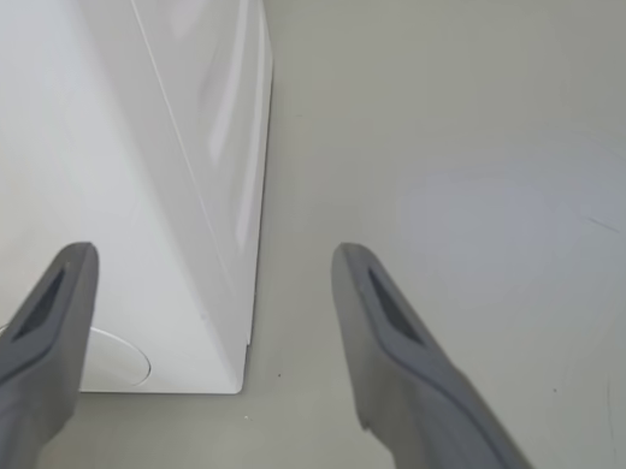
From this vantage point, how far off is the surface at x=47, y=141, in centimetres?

23.7 cm

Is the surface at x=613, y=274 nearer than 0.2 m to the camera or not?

No

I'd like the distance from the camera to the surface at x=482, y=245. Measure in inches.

20.0 in

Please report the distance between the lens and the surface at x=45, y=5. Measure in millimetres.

185 mm

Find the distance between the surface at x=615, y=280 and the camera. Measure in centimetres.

47.8 cm

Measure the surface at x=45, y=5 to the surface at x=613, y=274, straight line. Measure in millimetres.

438 mm

